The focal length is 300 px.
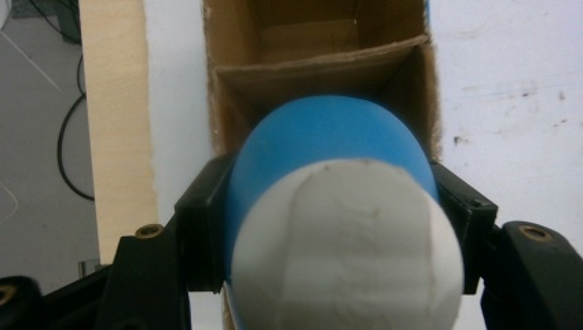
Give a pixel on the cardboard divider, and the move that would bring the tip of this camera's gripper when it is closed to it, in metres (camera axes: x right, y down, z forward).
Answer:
(316, 65), offset (0.001, -0.051, 0.021)

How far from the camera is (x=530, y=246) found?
6.6 centimetres

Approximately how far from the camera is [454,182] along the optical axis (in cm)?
8.9

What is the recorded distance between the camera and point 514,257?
66mm

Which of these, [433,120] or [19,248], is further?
[19,248]

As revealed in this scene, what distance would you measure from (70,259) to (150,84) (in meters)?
0.998

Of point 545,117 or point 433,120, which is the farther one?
point 545,117

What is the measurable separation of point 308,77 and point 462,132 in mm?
206

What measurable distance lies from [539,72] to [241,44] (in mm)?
278

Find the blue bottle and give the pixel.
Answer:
[330,154]

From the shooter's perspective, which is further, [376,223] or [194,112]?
[194,112]

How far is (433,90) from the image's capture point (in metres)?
0.126

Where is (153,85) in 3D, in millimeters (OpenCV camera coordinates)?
(-142, -81, 306)

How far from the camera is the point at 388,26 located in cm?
19.1

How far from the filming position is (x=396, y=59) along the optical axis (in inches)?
5.40

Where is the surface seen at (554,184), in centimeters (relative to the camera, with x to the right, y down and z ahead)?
(24.6, 1.9, 27.4)

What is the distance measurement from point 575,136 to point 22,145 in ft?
4.569

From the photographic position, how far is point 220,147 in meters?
0.124

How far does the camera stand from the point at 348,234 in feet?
0.190
